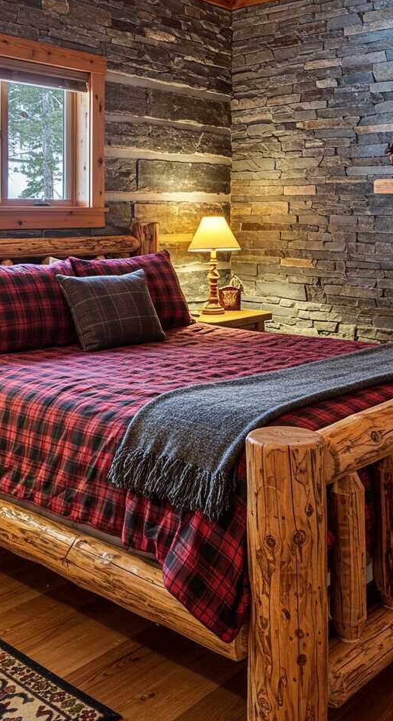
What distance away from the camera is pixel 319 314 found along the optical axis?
5.12 meters

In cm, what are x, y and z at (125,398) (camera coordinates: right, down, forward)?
(-22, 12, 248)

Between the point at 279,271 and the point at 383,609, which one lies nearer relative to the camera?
the point at 383,609

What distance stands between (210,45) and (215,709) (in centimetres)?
426

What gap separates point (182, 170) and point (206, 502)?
11.4ft

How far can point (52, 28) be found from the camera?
406cm

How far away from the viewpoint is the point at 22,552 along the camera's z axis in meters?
2.64

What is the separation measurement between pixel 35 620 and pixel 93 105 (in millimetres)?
2874

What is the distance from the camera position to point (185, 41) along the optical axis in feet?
16.2

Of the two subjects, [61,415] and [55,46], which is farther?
[55,46]

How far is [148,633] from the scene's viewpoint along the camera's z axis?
2551 mm

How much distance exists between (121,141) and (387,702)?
11.1 ft

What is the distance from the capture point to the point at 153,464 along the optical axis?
211cm

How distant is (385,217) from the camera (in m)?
4.74

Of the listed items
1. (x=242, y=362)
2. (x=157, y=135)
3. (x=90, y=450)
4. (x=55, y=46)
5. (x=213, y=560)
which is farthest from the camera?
(x=157, y=135)

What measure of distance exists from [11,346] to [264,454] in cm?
183

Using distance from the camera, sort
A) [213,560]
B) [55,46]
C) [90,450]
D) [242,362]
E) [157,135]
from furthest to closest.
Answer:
1. [157,135]
2. [55,46]
3. [242,362]
4. [90,450]
5. [213,560]

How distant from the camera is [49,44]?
4.04m

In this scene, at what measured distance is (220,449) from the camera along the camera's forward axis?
2.02 m

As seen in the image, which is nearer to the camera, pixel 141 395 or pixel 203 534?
pixel 203 534

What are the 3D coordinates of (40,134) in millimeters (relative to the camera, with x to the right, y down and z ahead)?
(-850, -1230, 4185)

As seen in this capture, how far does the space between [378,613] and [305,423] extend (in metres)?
0.54

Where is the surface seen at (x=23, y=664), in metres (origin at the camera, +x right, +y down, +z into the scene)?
(-0.51, 0.90, 2.34)
